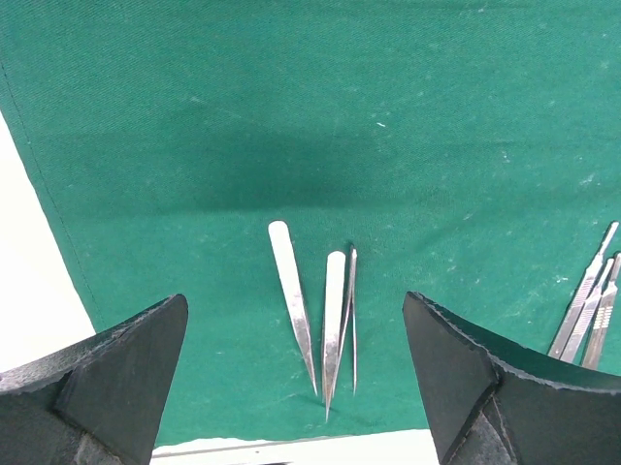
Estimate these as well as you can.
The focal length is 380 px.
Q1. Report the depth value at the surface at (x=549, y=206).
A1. 20.9 cm.

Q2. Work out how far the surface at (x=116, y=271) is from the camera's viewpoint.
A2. 20.4 cm.

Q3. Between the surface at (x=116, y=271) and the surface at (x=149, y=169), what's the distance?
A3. It's about 6.5 cm.

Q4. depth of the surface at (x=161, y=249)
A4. The camera is 20.0 cm from the surface at (x=161, y=249).

